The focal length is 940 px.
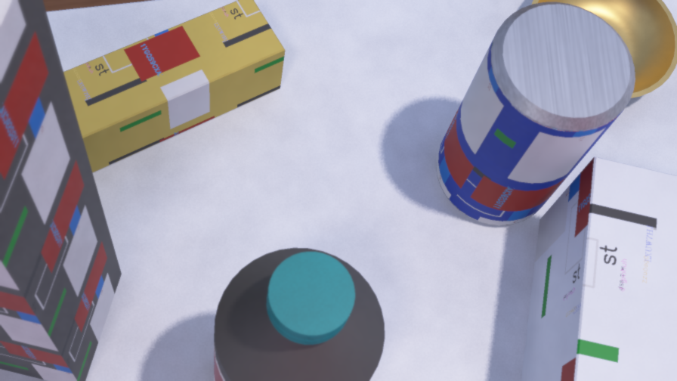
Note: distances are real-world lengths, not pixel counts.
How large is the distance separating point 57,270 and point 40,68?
0.336 feet

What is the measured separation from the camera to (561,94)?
40.6cm

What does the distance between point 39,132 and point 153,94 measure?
0.190 meters

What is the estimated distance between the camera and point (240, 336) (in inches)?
13.69

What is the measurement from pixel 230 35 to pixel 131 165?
87 millimetres

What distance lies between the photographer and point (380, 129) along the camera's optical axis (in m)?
0.527

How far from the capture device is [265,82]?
0.512m

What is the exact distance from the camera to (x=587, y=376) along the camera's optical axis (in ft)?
1.305

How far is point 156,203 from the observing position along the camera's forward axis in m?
0.493

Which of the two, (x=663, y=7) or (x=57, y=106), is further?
(x=663, y=7)

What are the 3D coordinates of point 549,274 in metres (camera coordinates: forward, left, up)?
(0.472, -0.106, -0.042)

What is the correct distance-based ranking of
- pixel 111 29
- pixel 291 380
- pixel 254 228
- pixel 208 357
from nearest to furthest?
pixel 291 380 → pixel 208 357 → pixel 254 228 → pixel 111 29

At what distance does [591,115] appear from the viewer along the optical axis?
0.404 meters

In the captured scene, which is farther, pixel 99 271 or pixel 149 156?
pixel 149 156

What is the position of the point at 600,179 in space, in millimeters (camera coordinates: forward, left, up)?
(436, -122, 5)

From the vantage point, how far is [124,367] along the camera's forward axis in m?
0.458

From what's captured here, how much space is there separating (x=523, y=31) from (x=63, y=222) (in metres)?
0.214
